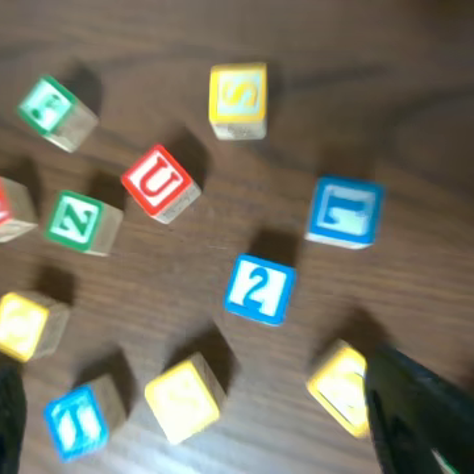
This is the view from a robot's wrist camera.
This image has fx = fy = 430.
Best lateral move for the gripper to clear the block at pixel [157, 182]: right.
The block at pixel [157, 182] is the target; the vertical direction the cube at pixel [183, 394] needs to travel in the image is up.
